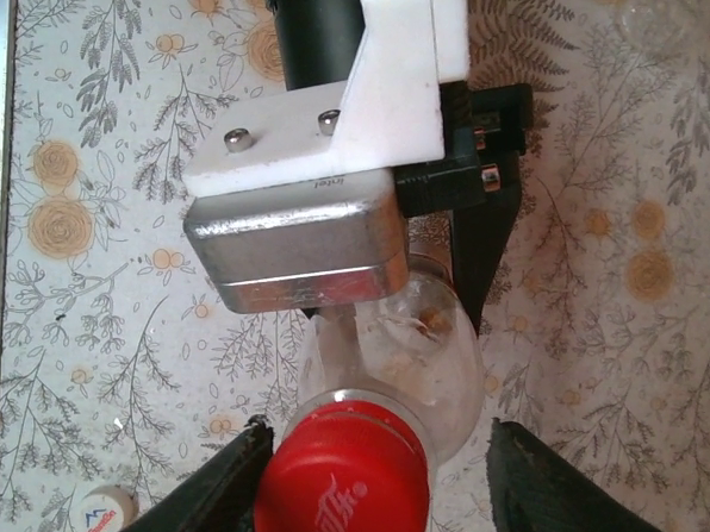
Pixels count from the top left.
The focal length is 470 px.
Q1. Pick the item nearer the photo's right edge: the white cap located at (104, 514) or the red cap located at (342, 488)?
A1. The red cap

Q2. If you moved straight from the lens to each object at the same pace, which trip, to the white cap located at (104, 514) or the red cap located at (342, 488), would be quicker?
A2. The red cap

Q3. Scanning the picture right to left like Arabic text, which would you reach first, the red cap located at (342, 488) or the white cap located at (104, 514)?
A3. The red cap

